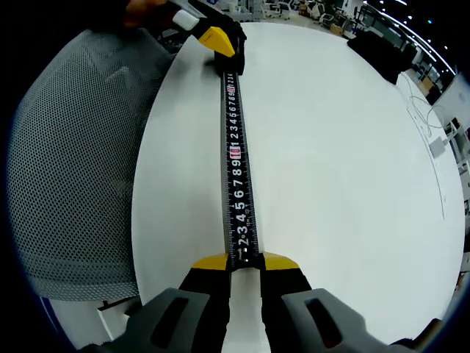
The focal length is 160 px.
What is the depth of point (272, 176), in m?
0.152
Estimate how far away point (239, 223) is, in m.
0.125
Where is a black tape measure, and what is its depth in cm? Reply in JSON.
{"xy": [240, 222], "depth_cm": 12.5}
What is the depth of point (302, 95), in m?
0.189
